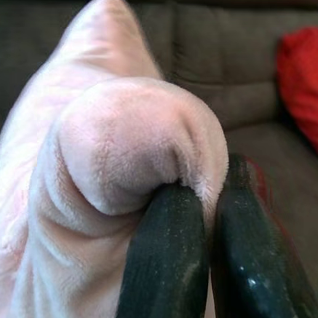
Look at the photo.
Operator: Which has more distance from the camera: point <26, 39> or point <185, 125>?
(A) point <185, 125>
(B) point <26, 39>
Robot: B
Operator: Which has more distance from the camera: point <253, 208> or point <3, 201>?
(A) point <253, 208>
(B) point <3, 201>
Robot: B
Operator: Which has more distance from the camera: point <262, 4> or the pillow at <89, 162>?
(A) point <262, 4>
(B) the pillow at <89, 162>
Robot: A
Operator: depth of point <302, 112>
(A) 3.153 meters
(B) 0.805 meters
(C) 1.593 meters
Robot: B
Operator: How far away does point <300, 91> sit from the point where this was shot?
(A) 0.809 meters
(B) 0.458 meters
Robot: A
